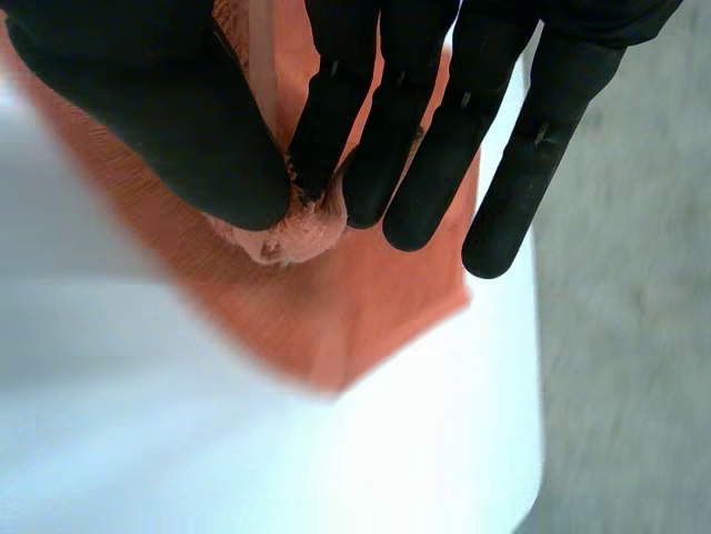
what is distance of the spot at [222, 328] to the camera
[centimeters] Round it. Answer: 20 centimetres
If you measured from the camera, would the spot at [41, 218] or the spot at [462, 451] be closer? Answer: The spot at [41, 218]
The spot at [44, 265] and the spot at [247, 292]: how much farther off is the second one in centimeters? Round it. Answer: 7 centimetres
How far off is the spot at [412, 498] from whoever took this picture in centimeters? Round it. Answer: 31 centimetres
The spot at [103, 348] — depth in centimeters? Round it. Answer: 16 centimetres
